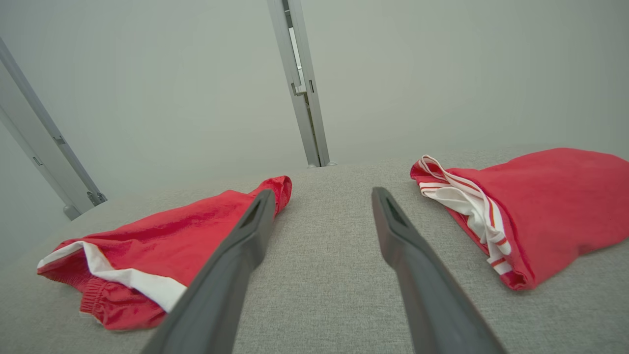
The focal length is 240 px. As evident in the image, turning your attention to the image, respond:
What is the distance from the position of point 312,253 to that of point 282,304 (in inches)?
2.49

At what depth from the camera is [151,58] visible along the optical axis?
28.83 inches

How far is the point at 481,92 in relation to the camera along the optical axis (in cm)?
62.8

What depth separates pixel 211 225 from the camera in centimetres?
31.3

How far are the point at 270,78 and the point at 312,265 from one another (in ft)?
1.96

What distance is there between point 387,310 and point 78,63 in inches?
45.14

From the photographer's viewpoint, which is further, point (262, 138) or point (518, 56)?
point (262, 138)

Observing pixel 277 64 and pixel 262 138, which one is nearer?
pixel 277 64

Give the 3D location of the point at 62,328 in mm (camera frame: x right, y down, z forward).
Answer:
(-290, 175, 258)

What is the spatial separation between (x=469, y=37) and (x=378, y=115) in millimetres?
281

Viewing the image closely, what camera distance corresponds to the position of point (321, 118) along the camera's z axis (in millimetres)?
739

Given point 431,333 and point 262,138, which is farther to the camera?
point 262,138

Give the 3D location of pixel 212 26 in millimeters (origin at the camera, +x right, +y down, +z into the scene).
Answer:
(-286, -414, 662)

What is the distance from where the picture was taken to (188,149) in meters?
0.87

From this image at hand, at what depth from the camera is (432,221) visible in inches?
11.16

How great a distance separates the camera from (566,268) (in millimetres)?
204

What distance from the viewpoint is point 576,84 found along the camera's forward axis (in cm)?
57.9
